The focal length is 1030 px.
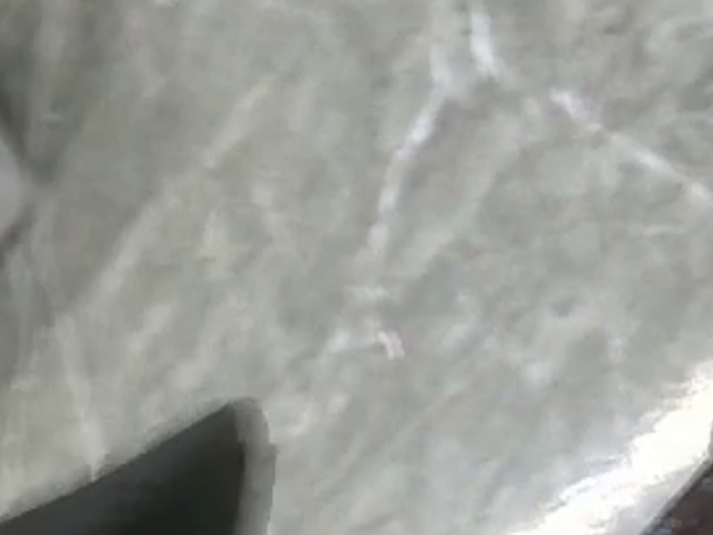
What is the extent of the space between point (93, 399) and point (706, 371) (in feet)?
0.815

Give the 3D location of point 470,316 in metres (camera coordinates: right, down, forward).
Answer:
(0.033, 0.014, 0.292)

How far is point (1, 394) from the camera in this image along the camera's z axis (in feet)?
1.479

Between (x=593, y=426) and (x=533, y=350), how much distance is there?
27 mm

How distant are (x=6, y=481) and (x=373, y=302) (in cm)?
21.5

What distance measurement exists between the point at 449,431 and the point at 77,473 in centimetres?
18.3

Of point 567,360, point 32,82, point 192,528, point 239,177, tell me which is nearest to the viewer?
point 192,528

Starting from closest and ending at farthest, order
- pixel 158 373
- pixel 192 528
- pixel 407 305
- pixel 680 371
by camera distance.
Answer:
1. pixel 192 528
2. pixel 680 371
3. pixel 407 305
4. pixel 158 373

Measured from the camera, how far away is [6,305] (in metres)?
0.445

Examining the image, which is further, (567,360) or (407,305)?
(407,305)

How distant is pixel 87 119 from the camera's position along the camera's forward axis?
40.7cm

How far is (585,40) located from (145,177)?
0.594ft

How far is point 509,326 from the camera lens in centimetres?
28.3

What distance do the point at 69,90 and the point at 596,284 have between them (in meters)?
0.236

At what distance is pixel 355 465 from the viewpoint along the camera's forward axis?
322 mm

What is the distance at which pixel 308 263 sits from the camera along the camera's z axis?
13.13 inches

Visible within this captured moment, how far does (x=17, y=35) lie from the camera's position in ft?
1.423

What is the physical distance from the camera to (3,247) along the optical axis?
44.5 cm

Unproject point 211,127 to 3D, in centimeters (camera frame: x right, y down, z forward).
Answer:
(-4.8, -4.7, 36.1)

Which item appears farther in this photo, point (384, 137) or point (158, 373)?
point (158, 373)

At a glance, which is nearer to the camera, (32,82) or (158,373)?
(158,373)

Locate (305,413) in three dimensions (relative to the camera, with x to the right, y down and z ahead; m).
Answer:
(-0.015, 0.047, 0.336)

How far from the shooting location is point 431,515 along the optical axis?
30.3 cm
